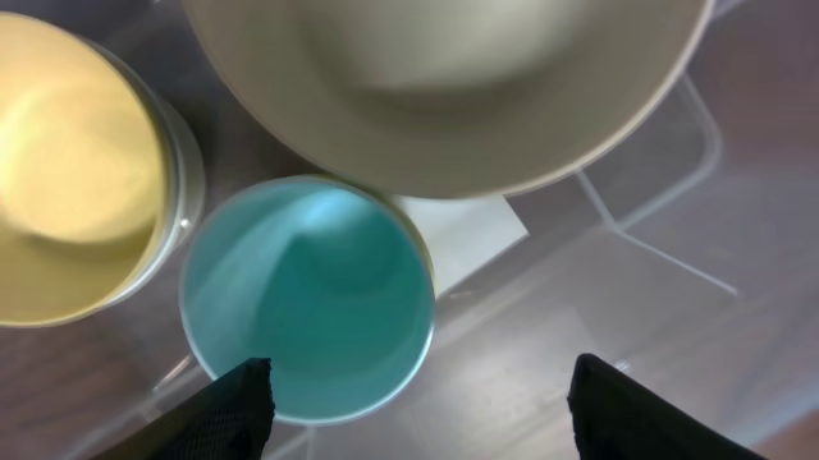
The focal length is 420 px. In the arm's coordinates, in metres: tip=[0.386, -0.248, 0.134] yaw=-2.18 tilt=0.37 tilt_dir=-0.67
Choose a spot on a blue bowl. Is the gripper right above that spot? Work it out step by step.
Blue bowl: pixel (348, 302)
Spot straight below the gripper: (405, 282)
Gap right in the picture: about -0.027 m
Gap up in the picture: about -0.009 m
Picture right, in the arm's axes = (cos(yaw), sin(yaw)) = (cos(-2.18), sin(-2.18)) = (-0.572, -0.820)
Picture up, in the arm's axes = (-sin(yaw), cos(yaw)) = (0.820, -0.572)
Move = gap right * picture right + gap up * picture up = -0.027 * (-0.572, -0.820) + (-0.009) * (0.820, -0.572) = (0.008, 0.027) m
Goal = tip + move = (0.386, -0.248) + (0.008, 0.027) = (0.394, -0.221) m
Length of the move = sqrt(0.008^2 + 0.027^2) = 0.028 m
Lined up (within 0.02 m)? 0.028 >= 0.02, so no
